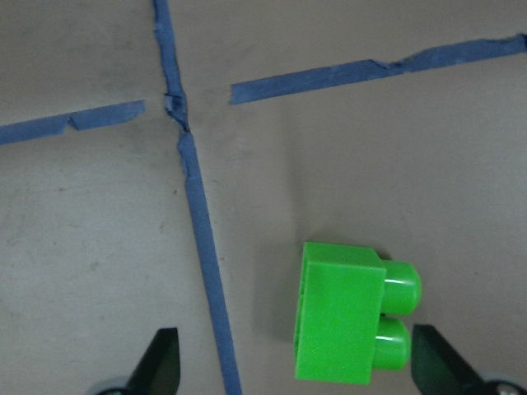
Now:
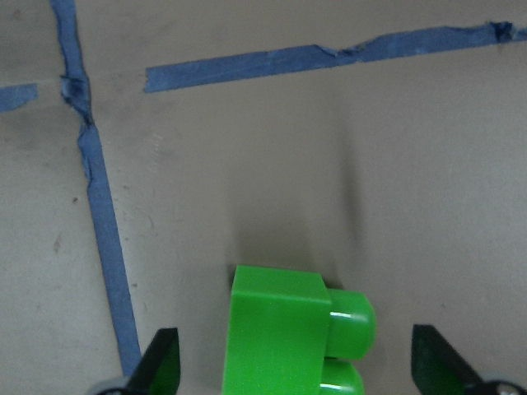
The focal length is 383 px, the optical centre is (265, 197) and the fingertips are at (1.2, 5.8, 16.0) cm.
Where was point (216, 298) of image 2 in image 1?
[289, 268]
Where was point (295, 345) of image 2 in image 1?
[357, 304]
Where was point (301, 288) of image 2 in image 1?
[360, 259]
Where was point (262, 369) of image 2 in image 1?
[329, 324]
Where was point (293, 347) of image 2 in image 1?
[355, 306]
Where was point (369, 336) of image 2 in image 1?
[415, 297]
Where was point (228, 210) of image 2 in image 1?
[298, 197]
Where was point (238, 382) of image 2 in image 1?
[312, 332]
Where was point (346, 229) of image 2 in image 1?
[395, 211]
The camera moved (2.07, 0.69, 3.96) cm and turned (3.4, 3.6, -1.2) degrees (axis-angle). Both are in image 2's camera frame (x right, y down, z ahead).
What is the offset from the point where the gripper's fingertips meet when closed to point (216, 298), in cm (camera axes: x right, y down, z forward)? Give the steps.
In image 1: (289, 268)
Lens distortion: small
With the camera's turn undone = (289, 268) rotated by (-3.4, -3.6, 1.2) degrees = (263, 292)
Shift in x = 263 − 216 = 47 px
Pixels from centre = 263 − 265 = -2 px
Depth = (focal length × move right − pixels from centre × move ahead) / shift = (383 × 2.07 − (-2) × 3.96) / 47 = (792.81 − (-7.92)) / 47 = 800.73 / 47 = 17.0 cm
Right of the camera = (x − centre x) × depth / focal length = (216 − 265) × 17.0 / 383 = -2.2 cm
Down from the camera = (y − centre y) × depth / focal length = (298 − 197) × 17.0 / 383 = 4.5 cm
Offset = (right, down, depth) − fingertips = (-2.2, 4.5, 17.0) − (1.2, 5.8, 16.0) = (-3.4, -1.3, 1.0) cm
Between the fingers? maybe
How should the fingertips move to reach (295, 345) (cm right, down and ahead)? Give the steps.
In image 1: (357, 304)
Lens distortion: small
With the camera's turn undone = (357, 304) rotated by (-3.4, -3.6, 1.2) degrees = (331, 329)
Shift in x = 331 − 295 = 36 px
Pixels from centre = 331 − 265 = 66 px
Depth = (focal length × move right − pixels from centre × move ahead) / shift = (383 × 2.07 − 66 × 3.96) / 36 = (792.81 − 261.36) / 36 = 531.45 / 36 = 14.8 cm
Right of the camera = (x − centre x) × depth / focal length = (295 − 265) × 14.8 / 383 = 1.2 cm
Down from the camera = (y − centre y) × depth / focal length = (345 − 197) × 14.8 / 383 = 5.7 cm
Offset = (right, down, depth) − fingertips = (1.2, 5.7, 14.8) − (1.2, 5.8, 16.0) = (0.0, -0.1, -1.2) cm
Between the fingers? yes
